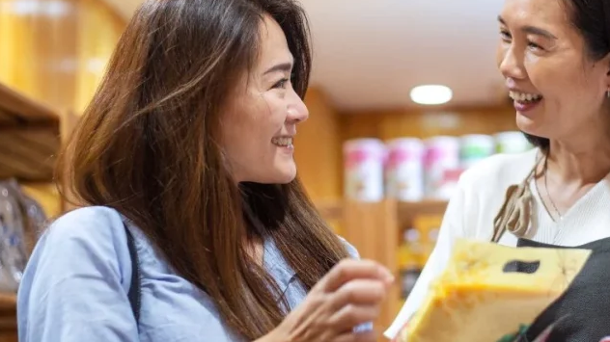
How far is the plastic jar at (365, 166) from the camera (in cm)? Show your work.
Edge pixels: (365, 138), (365, 202)
True size ≈ 28.7 cm
Apparent size = 202 − 138 = 64 px
Focal length ≈ 1110 px
Depth = focal length × true size / apparent size = 1110 × 28.7 / 64 = 497.8 cm
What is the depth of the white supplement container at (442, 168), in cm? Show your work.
Edge pixels: (442, 136), (442, 200)
True size ≈ 28.3 cm
Apparent size = 200 − 136 = 64 px
Depth = focal length × true size / apparent size = 1110 × 28.3 / 64 = 490.8 cm
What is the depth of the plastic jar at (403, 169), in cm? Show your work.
Edge pixels: (405, 137), (404, 201)
True size ≈ 28.1 cm
Apparent size = √((405 − 404)² + (201 − 137)²) = 64 px
Depth = focal length × true size / apparent size = 1110 × 28.1 / 64 = 487.4 cm
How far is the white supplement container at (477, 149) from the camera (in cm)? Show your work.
Edge pixels: (459, 151), (495, 151)
True size ≈ 15.9 cm
Apparent size = 495 − 459 = 36 px
Depth = focal length × true size / apparent size = 1110 × 15.9 / 36 = 490.2 cm
